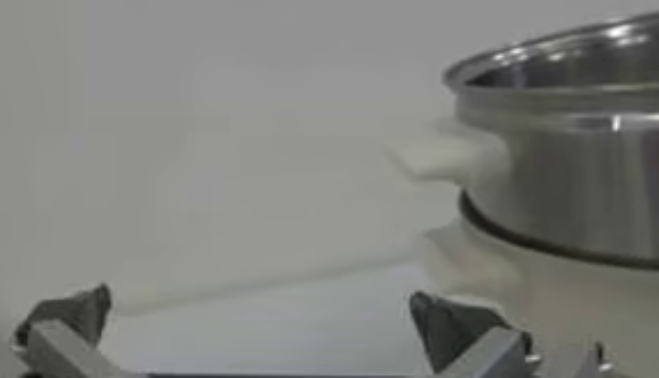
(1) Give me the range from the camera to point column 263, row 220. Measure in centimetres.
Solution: 76.5 centimetres.
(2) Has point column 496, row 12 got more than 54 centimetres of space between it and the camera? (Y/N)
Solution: Y.
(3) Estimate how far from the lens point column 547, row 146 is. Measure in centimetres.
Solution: 34.6 centimetres.
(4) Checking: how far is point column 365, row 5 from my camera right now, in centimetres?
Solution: 72.5 centimetres.
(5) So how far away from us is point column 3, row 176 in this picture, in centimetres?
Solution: 72.4 centimetres.
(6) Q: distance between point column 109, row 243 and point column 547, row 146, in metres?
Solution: 0.521 metres.
